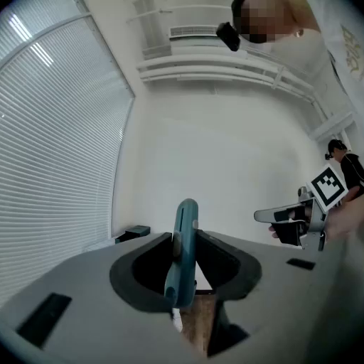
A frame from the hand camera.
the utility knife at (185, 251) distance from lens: 0.1m
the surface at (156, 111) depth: 1.3m
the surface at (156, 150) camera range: 1.2m
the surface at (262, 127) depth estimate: 1.1m
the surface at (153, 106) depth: 1.3m
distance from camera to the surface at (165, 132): 1.2m
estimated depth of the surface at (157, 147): 1.2m
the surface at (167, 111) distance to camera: 1.3m
